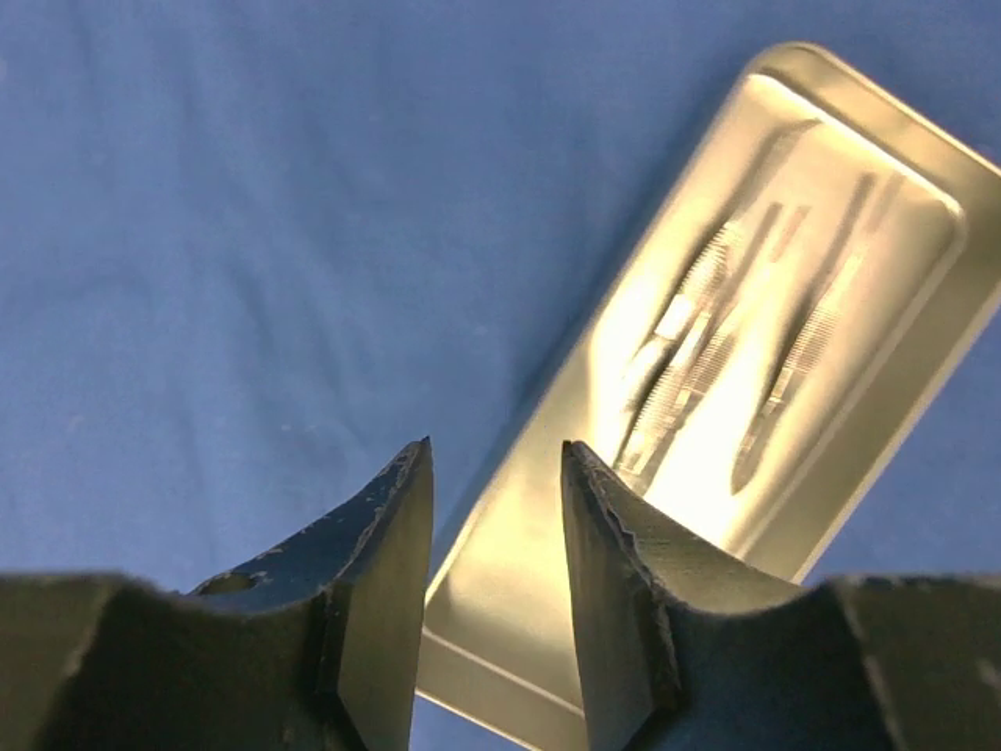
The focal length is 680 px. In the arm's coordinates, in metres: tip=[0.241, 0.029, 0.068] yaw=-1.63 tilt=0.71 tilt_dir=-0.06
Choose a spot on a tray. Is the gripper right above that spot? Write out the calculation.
Tray: at (835, 251)
Where the gripper would land: (497, 402)
Error right in the image: about 0.098 m
Error up in the image: about 0.045 m
Image right, in the arm's axes = (cos(yaw), sin(yaw)) = (cos(-1.63), sin(-1.63)) = (-0.059, -0.998)
Image up, in the arm's axes = (-sin(yaw), cos(yaw)) = (0.998, -0.059)
Move = error right * image right + error up * image up = 0.098 * (-0.059, -0.998) + 0.045 * (0.998, -0.059) = (0.039, -0.100) m
Target = tip + move = (0.241, 0.029) + (0.039, -0.100) = (0.280, -0.071) m
Distance to move = sqrt(0.039^2 + (-0.100)^2) = 0.107 m
Lined up (within 0.02 m)? 0.107 >= 0.02, so no
